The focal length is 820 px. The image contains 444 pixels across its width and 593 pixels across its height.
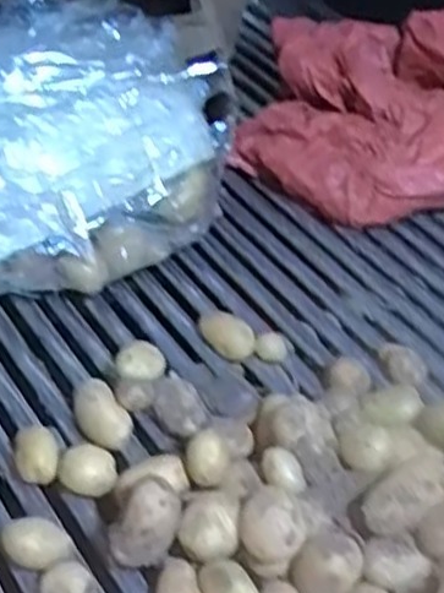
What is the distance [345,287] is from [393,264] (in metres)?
0.073

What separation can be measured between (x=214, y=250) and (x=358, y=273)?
6.34 inches

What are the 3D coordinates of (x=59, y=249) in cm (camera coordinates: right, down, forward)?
(-14.3, -4.1, 71.9)

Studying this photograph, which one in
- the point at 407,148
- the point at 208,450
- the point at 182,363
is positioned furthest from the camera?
the point at 407,148

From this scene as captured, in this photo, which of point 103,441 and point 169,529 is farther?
point 103,441

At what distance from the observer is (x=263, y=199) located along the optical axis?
960 millimetres

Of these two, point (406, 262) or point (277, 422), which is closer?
point (277, 422)

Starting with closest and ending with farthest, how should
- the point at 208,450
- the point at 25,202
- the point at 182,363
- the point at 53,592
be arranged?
the point at 53,592, the point at 208,450, the point at 25,202, the point at 182,363

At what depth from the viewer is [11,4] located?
0.739 meters

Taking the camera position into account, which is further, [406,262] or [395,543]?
[406,262]

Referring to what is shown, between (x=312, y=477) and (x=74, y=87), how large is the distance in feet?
1.299

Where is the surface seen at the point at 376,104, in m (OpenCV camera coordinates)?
(0.168, -0.209, 0.938)

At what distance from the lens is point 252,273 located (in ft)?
2.881

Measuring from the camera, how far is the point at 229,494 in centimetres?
59.7

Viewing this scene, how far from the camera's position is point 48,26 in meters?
0.741

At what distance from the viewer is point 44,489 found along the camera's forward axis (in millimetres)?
616

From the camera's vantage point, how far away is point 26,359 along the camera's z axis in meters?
0.752

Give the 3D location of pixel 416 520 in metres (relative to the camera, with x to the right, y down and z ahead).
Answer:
(0.131, 0.151, 0.558)

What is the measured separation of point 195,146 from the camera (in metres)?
0.771

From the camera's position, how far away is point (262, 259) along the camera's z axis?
0.883 m

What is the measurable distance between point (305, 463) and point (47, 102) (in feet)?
1.256

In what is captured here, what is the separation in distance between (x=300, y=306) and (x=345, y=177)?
163mm

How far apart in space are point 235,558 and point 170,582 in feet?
0.184
